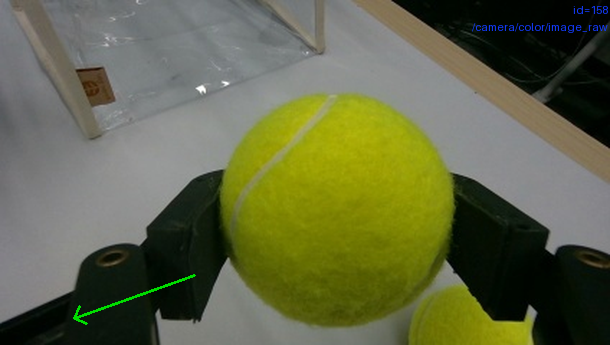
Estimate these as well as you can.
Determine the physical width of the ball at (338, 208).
5.8 centimetres.
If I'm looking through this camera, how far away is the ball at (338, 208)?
6.7 centimetres.
